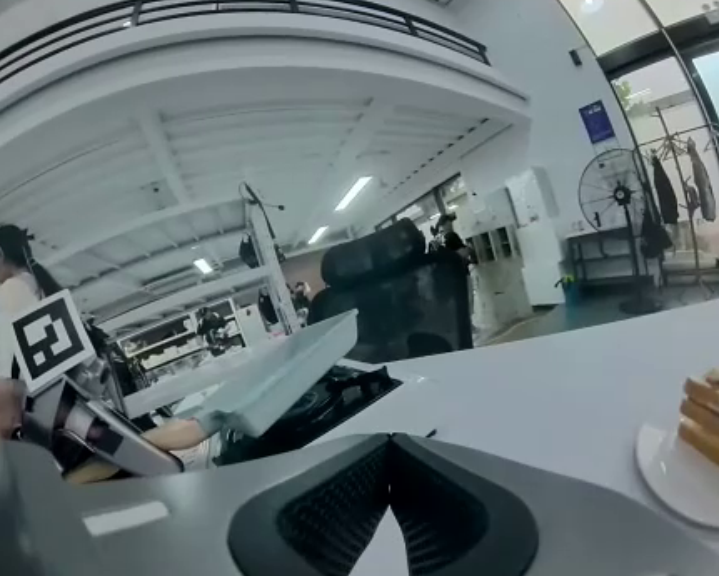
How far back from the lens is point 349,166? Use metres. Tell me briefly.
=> Its depth is about 3.14 m.
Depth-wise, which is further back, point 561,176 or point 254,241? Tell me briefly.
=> Point 561,176 lies farther out.
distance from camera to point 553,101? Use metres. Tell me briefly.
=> Depth: 2.13 m.
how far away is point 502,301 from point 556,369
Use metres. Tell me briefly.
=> Looks like 3.32 m.
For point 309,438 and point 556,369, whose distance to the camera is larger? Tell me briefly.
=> The more distant is point 556,369.
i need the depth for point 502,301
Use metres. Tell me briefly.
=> Roughly 3.14 m.
